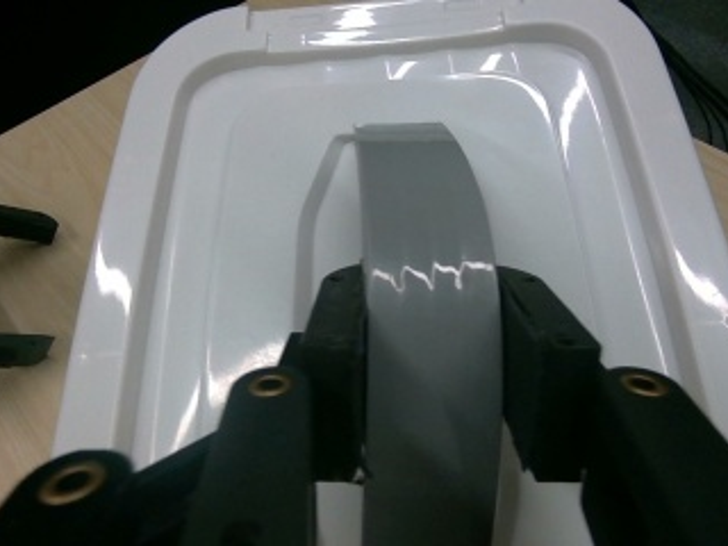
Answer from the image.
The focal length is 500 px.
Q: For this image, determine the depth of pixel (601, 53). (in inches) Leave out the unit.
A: 6.6
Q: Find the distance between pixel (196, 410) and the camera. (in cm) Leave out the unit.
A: 12.6
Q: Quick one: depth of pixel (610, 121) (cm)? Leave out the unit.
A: 15.8
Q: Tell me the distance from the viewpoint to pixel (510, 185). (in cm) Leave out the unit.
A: 15.1
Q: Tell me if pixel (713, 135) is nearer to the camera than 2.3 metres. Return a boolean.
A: true
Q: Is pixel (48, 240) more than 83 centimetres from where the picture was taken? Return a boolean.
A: false
